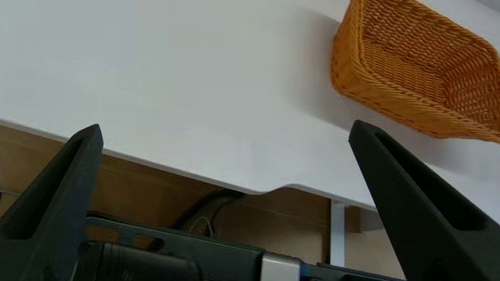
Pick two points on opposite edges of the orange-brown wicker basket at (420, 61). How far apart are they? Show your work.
Real size ~ 17.8 cm
Edges: (402, 123), (453, 21)
Size in the image = sqrt((453 - 402)**2 + (123 - 21)**2) = 114 px
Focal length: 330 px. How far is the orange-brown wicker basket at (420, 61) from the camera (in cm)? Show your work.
Distance = focal length * real size / size in the image = 330 * 17.8 / 114 = 51.5 cm
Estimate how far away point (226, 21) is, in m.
0.470
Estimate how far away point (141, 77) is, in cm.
39.7
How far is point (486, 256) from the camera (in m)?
0.069
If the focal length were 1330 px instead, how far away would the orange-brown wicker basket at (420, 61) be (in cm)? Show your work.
Distance = focal length * real size / size in the image = 1330 * 17.8 / 114 = 207.7 cm
